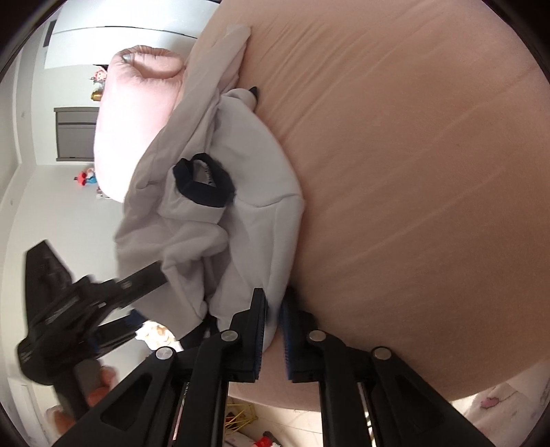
What is the depth value of the pink pillow seen at (134, 113) (millimeters)?
Answer:
595 mm
I need to know: is the spot at (399, 122) over 50 mm from the camera?
Answer:
yep
What's the distance between the white garment seen at (241, 206) and the spot at (279, 244) (millimeters)?
Answer:
36 mm
